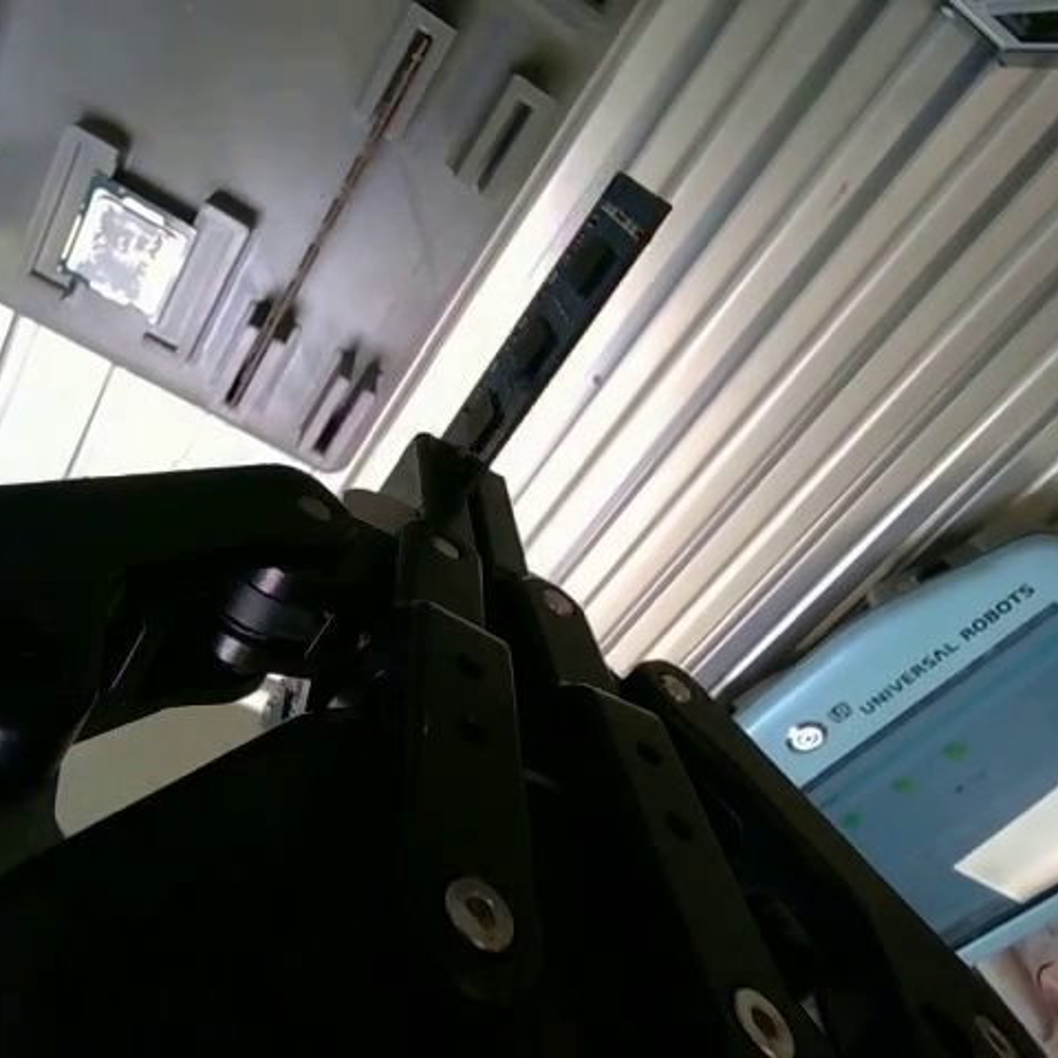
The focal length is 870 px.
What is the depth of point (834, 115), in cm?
28.6
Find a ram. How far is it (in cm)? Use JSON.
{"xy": [552, 320], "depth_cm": 14.6}
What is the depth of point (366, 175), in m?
0.292
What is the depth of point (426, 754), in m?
0.075
